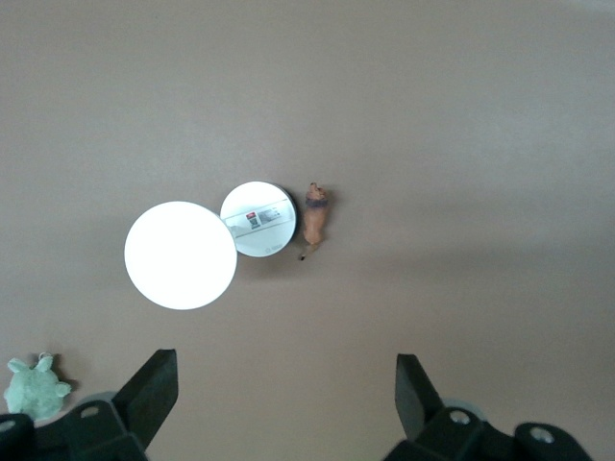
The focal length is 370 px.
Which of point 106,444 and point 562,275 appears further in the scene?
point 562,275

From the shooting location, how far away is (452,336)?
62.7cm

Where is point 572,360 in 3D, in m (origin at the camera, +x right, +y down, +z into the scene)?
(0.443, 0.214, 0.625)

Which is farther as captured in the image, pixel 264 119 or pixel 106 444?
pixel 264 119

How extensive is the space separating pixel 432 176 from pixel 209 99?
0.374 meters

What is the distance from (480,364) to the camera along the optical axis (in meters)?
0.633

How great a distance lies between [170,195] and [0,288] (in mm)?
353

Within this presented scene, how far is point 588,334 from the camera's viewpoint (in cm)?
61.7

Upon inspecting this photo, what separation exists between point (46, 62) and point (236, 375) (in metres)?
0.600

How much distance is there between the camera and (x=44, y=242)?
24.91 inches

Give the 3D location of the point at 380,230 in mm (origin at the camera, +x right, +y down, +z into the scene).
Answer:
(113, -7, 607)

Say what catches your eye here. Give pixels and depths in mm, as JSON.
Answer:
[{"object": "small green plush turtle", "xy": [36, 387], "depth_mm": 640}]

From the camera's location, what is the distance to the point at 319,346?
0.640m

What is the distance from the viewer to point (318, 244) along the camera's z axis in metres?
0.614

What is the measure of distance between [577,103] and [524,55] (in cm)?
11.1

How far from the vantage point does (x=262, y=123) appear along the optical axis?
23.19 inches

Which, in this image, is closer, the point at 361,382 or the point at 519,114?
the point at 519,114

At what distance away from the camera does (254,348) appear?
0.646 metres
